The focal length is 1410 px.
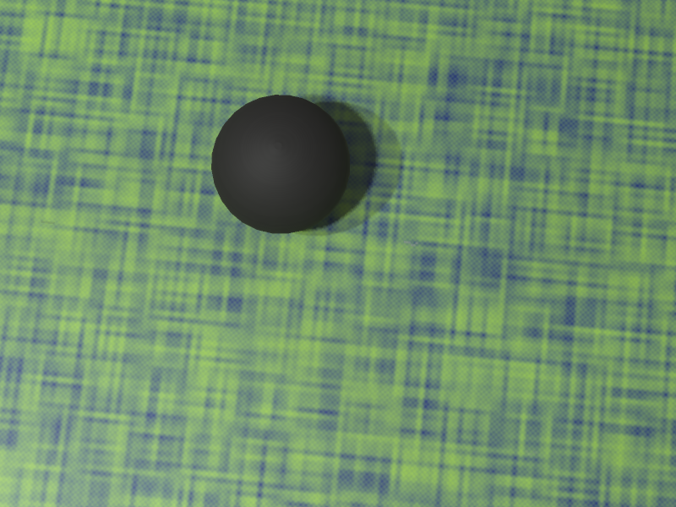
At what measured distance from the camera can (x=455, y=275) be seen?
39.8cm

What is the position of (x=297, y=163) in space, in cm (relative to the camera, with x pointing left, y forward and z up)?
(1.0, 36.7, 2.3)

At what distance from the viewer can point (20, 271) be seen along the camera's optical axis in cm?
39.9

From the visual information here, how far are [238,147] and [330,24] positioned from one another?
63 millimetres

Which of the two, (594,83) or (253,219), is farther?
(594,83)

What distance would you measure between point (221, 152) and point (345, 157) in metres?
0.03

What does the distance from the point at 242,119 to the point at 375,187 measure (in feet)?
0.16

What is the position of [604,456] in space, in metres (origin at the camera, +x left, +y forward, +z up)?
(-0.073, 0.388, -0.056)

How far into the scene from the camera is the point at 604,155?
15.94 inches

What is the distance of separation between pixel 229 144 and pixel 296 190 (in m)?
0.02

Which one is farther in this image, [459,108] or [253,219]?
[459,108]

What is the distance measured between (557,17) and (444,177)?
0.193 feet

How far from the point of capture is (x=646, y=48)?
0.41 meters

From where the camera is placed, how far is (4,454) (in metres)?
0.39

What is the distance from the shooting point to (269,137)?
1.205 ft

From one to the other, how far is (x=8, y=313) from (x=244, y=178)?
8.2cm

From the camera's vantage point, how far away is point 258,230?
0.38 metres

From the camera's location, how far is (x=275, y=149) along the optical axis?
36.6 cm

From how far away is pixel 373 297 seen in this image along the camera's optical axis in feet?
1.30

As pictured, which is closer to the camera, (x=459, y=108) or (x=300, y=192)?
(x=300, y=192)

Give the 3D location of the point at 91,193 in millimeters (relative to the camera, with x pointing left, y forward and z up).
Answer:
(70, 403, 17)
